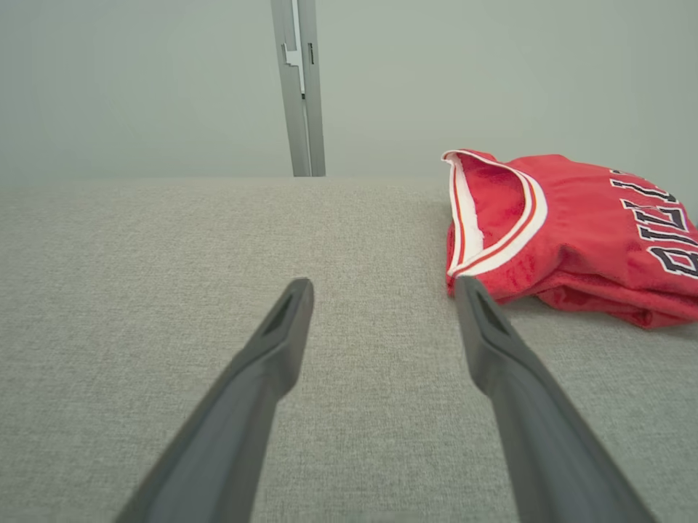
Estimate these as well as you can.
[request] Next: the point at [657, 167] or the point at [677, 62], which is closer to the camera?
[reply] The point at [677, 62].
[request] Is the point at [155, 242] nearer to the camera than the point at [11, 192], or the other way round?
[reply] The point at [155, 242].
[request] nearer the camera? the point at [640, 325] or the point at [142, 82]
[reply] The point at [640, 325].
[request] What is the distance between the camera and the point at [500, 70]? I need it in cm.
[reply] 67.7 centimetres.
[request] How far is it from the point at [11, 192] over to the point at [500, 70]? I need it in cm.
[reply] 80.6 centimetres.
[request] Could you tell me how far apart the point at [677, 62] and the point at [640, 325] really are? I need it in cm.
[reply] 72.1 centimetres.
